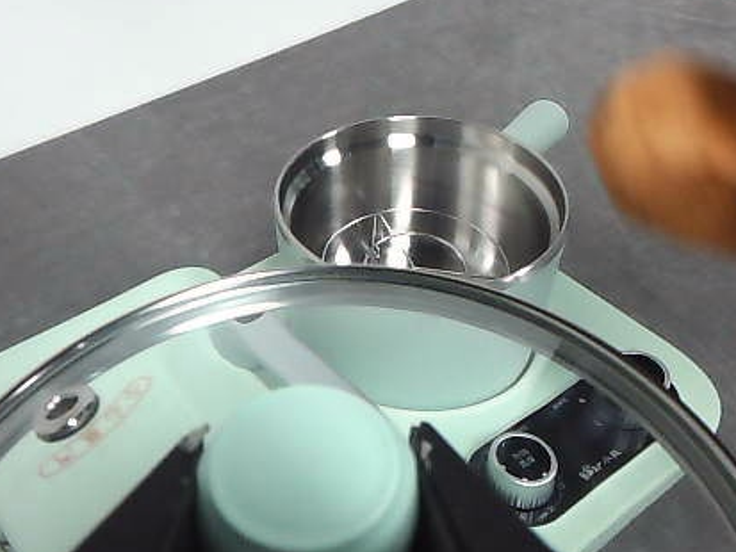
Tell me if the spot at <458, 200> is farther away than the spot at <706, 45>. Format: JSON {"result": false}
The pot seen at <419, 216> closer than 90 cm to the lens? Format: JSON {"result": true}
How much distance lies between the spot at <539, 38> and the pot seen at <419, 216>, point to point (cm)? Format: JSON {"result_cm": 45.1}
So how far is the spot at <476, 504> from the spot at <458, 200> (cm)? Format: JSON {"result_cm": 41.1}
